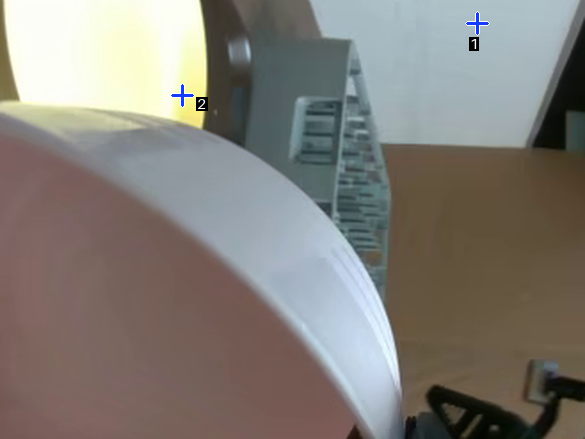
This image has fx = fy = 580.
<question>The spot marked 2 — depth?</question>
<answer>0.403 m.</answer>
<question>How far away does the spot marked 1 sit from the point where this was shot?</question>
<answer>About 0.768 m.</answer>
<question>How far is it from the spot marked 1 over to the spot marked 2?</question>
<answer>Around 0.522 m.</answer>
